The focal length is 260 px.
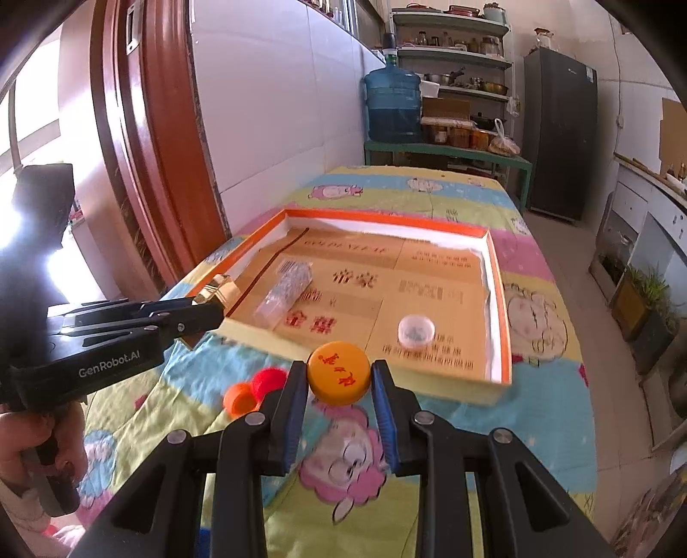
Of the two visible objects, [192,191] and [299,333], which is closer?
[299,333]

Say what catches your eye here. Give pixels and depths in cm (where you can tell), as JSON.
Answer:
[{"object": "small white cap", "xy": [416, 330], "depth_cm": 21.2}, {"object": "red cap", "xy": [269, 380], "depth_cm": 17.6}, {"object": "clear plastic packet", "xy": [286, 294]}, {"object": "smaller orange cap", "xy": [240, 399], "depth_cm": 17.9}]

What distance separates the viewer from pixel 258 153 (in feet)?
1.43

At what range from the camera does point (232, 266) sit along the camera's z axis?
0.30 m

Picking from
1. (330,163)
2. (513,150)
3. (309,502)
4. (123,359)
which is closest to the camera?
(123,359)

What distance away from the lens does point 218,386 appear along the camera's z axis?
7.73 inches

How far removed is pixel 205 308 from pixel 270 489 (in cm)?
12.3

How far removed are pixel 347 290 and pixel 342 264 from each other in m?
0.04

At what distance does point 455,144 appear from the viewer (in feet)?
3.29

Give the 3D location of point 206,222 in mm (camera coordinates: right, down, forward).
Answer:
(-212, -123, 364)

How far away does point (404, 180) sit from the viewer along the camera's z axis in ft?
1.87

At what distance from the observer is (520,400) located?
16.0 centimetres

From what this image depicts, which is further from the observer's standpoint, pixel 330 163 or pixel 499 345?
pixel 330 163

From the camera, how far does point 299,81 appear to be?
0.49 metres

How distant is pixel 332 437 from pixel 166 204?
0.36 meters

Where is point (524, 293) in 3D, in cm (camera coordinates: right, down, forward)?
(21.0, -0.7, 25.0)

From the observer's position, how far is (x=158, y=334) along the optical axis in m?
0.10

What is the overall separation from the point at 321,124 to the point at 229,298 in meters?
0.70
